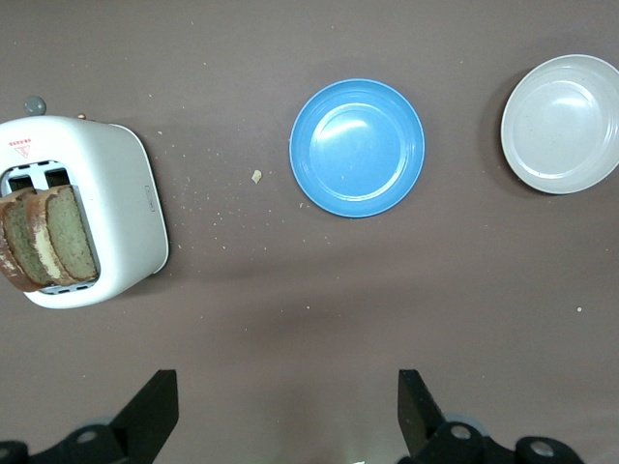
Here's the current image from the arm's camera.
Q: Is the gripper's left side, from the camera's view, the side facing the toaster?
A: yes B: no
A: A
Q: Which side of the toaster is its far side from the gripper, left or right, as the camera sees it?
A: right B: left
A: B
